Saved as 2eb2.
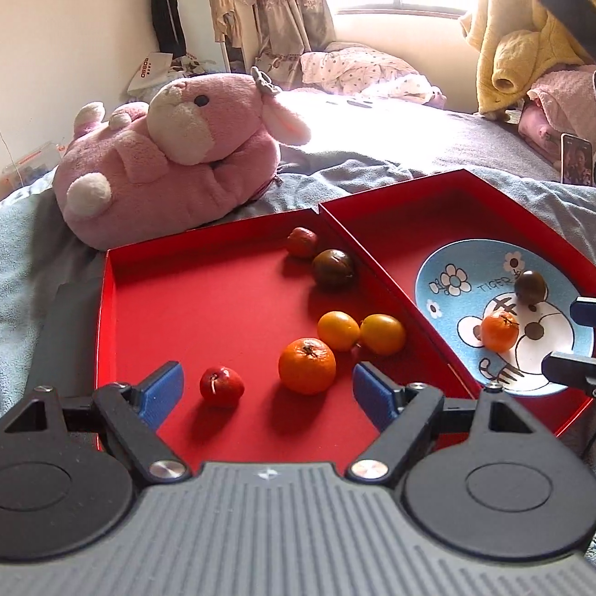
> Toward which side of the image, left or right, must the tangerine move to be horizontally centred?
left
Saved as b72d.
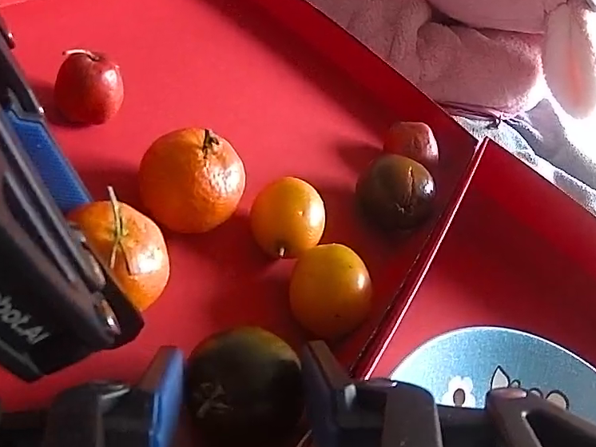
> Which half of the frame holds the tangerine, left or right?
left
